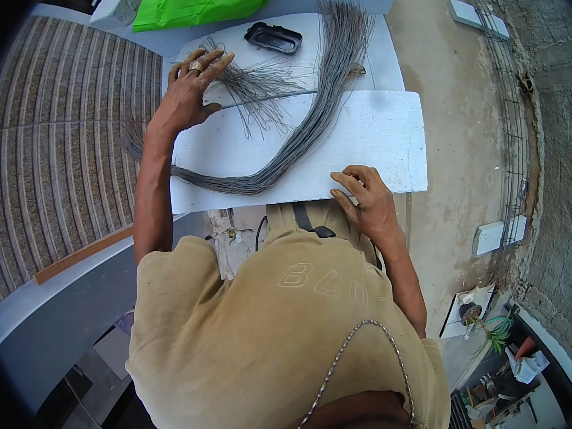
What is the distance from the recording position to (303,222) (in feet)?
1.38

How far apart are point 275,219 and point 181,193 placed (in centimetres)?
21.3

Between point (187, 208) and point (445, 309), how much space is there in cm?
195.2

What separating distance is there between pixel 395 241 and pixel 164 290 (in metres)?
0.33

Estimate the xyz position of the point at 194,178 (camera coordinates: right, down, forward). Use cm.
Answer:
(-17.4, -6.7, 39.1)

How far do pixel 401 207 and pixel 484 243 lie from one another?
2.510 ft

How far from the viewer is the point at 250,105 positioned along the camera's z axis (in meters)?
0.37

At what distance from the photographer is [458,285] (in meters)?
1.28

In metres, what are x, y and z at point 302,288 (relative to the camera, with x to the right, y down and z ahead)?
(0.015, 0.074, 0.214)

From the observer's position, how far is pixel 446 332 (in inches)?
55.28

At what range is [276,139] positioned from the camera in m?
0.38

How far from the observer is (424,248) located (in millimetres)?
1262

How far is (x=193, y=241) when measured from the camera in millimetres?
262

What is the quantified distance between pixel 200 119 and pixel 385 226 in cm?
33.4

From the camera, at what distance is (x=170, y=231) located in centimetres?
32.8

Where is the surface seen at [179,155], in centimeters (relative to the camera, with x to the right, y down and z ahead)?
(-22.8, -12.4, 42.1)

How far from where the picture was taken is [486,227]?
1071mm
